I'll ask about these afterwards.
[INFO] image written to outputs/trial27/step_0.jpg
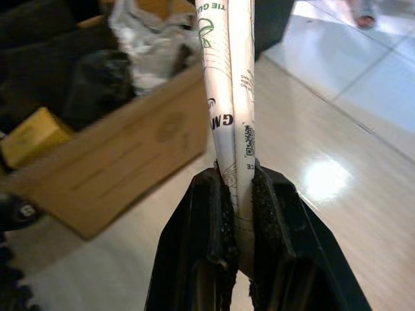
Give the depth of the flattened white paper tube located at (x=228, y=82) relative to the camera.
3.3 inches.
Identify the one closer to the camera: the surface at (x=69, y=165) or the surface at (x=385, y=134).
The surface at (x=69, y=165).
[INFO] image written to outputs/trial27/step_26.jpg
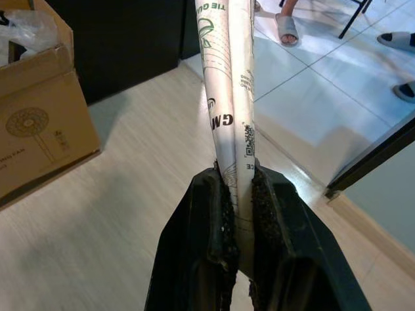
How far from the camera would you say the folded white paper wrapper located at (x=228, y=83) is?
3.4 inches.
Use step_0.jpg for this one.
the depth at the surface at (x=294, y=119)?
36.2 inches.
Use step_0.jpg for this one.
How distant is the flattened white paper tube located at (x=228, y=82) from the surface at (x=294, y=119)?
35.1 inches.
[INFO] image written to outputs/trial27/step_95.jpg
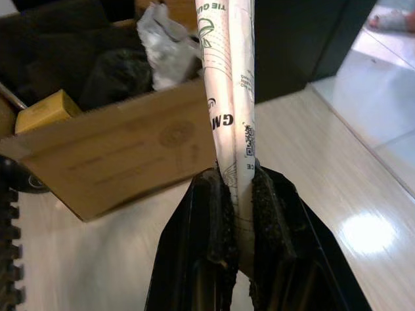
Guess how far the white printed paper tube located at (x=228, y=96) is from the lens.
3.4 inches.
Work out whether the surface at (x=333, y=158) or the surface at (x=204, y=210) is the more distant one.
The surface at (x=333, y=158).
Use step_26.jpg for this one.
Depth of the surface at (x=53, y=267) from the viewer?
25.9 inches.
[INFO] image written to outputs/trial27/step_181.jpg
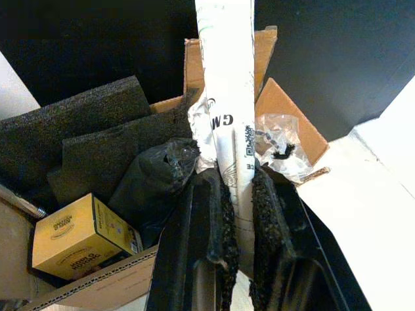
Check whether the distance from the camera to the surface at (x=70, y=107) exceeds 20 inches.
No.
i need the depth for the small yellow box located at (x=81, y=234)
14.5 inches.
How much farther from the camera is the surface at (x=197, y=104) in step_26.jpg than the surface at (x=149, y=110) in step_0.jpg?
22.9 inches.
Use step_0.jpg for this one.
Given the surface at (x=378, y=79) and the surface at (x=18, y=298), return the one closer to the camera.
The surface at (x=18, y=298).
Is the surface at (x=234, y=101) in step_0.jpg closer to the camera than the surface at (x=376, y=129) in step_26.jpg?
Yes.
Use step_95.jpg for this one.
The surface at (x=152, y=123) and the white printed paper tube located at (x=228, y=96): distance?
18.9 inches.
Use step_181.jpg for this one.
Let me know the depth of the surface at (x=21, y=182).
15.4 inches.
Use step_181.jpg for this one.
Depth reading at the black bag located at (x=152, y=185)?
16.4 inches.
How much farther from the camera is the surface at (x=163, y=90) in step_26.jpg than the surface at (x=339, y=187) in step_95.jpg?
8.5 inches.
